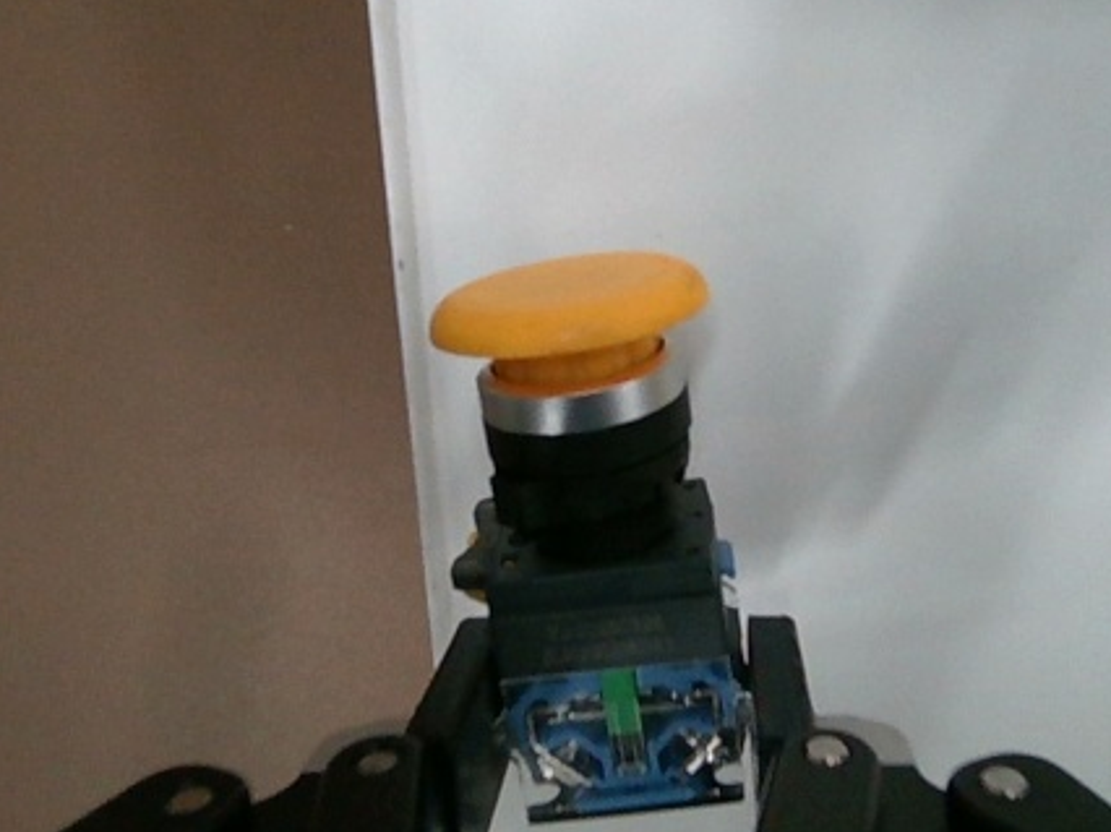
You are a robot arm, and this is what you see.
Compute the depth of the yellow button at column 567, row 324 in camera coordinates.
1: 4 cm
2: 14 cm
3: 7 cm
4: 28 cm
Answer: 2
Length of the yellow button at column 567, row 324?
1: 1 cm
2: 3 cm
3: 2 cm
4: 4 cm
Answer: 4
